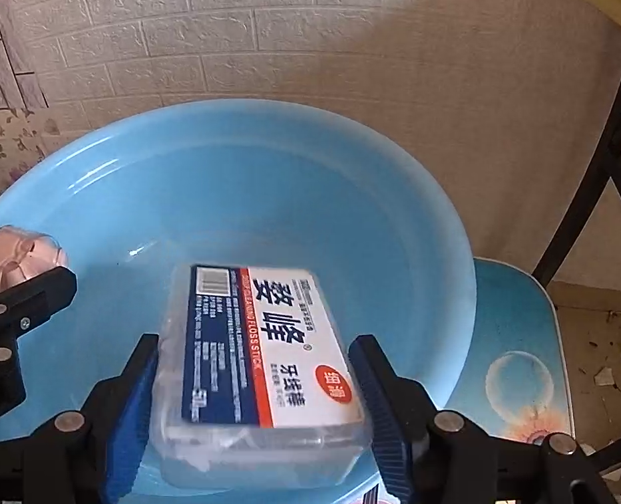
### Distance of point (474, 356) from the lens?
Roughly 23.1 centimetres

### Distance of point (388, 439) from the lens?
Roughly 8.5 centimetres

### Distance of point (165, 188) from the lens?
Roughly 26.3 centimetres

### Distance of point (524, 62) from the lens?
Roughly 49.9 centimetres

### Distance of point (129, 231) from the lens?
Roughly 26.2 centimetres

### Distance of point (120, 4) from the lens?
Roughly 52.6 centimetres

